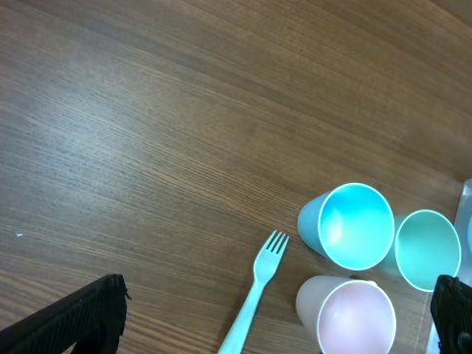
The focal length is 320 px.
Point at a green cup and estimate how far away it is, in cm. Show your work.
Location: (425, 257)
Endpoints: (412, 285), (437, 212)
Size in the image = sqrt((437 - 412)^2 + (285 - 212)^2) = 77 px
True size ≈ 7.4 cm
Distance = focal length * true size / size in the image = 320 * 7.4 / 77 = 30.8 cm
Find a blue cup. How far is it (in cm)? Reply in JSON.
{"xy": [346, 217], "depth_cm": 35.2}
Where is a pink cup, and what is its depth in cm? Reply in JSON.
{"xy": [344, 308], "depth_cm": 29.2}
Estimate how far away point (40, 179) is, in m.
0.29
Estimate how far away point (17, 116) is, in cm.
28.9
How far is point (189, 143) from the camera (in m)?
0.33
